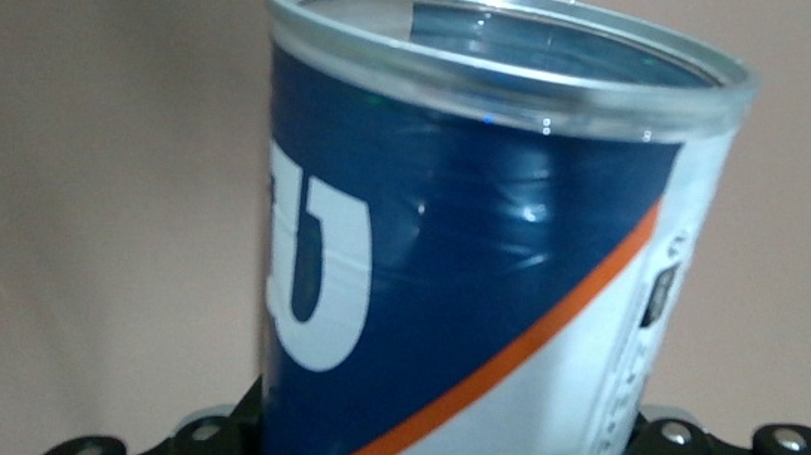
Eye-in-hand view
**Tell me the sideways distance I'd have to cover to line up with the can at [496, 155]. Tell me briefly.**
The TCP must translate sideways to align with the can at [496, 155], by 1.4 centimetres right.

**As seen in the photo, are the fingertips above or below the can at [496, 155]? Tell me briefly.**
In the photo, the fingertips are below the can at [496, 155].

